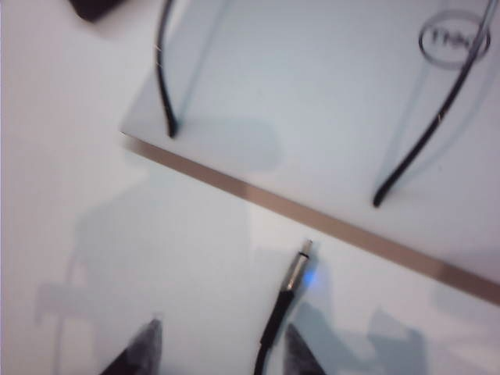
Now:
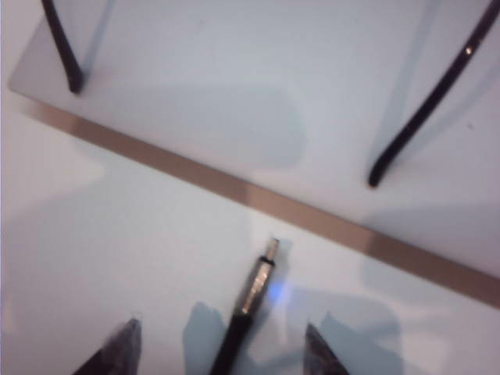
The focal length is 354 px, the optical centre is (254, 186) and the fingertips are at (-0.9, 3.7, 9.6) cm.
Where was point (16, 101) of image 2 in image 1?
[120, 139]
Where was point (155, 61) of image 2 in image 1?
[228, 117]
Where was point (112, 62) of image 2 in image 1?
[197, 117]
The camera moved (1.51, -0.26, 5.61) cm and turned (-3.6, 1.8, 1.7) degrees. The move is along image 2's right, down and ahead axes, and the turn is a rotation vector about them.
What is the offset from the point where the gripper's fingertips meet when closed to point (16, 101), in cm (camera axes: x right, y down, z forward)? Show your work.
In image 1: (120, 139)
Lens distortion: small
Without the rotation = (120, 139) rotated by (3.6, -1.8, -1.7) degrees = (104, 120)
Parallax in x = 104 - 16 = 88 px
Pixels from centre = 104 - 254 = -150 px
Depth = (focal length · move right - pixels from centre · move ahead) / parallax = (354 · 1.51 - (-150) · 5.61) / 88 = (534.54 - (-841.5)) / 88 = 1376.04 / 88 = 15.6 cm
Right of the camera = (x - centre x) · depth / focal length = (16 - 254) · 15.6 / 354 = -10.5 cm
Down from the camera = (y - centre y) · depth / focal length = (101 - 186) · 15.6 / 354 = -3.7 cm
From the fingertips = (right, down, depth) - fingertips = (-10.5, -3.7, 15.6) - (-0.9, 3.7, 9.6) = (-9.6, -7.4, 6.0) cm
Would the fingertips close on that exact spot? no
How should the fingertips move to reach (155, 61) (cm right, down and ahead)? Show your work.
In image 1: (228, 117)
Lens distortion: small
Without the rotation = (228, 117) rotated by (3.6, -1.8, -1.7) degrees = (214, 94)
Parallax in x = 214 - 155 = 59 px
Pixels from centre = 214 - 254 = -40 px
Depth = (focal length · move right - pixels from centre · move ahead) / parallax = (354 · 1.51 - (-40) · 5.61) / 59 = (534.54 - (-224.4)) / 59 = 758.94 / 59 = 12.9 cm
Right of the camera = (x - centre x) · depth / focal length = (155 - 254) · 12.9 / 354 = -3.6 cm
Down from the camera = (y - centre y) · depth / focal length = (61 - 186) · 12.9 / 354 = -4.6 cm
From the fingertips = (right, down, depth) - fingertips = (-3.6, -4.6, 12.9) - (-0.9, 3.7, 9.6) = (-2.7, -8.3, 3.3) cm
Would the fingertips close on that exact spot? no
